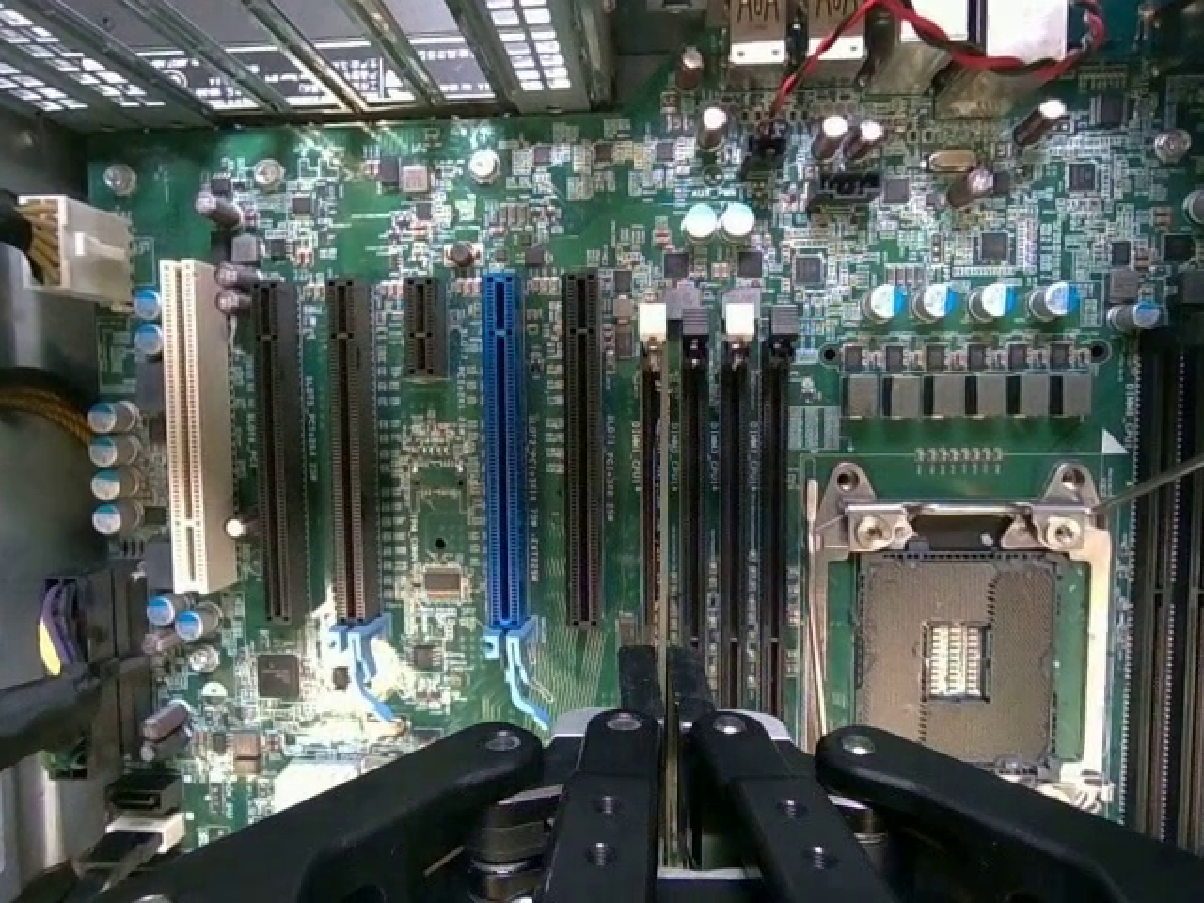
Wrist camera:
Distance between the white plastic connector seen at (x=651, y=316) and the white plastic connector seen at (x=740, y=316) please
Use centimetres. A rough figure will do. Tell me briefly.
Straight line: 2 cm.

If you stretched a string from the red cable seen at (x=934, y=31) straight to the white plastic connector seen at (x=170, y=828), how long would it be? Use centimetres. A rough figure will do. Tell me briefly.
It's about 27 cm.

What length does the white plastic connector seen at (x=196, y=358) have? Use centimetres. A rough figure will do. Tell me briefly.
Maybe 8 cm.

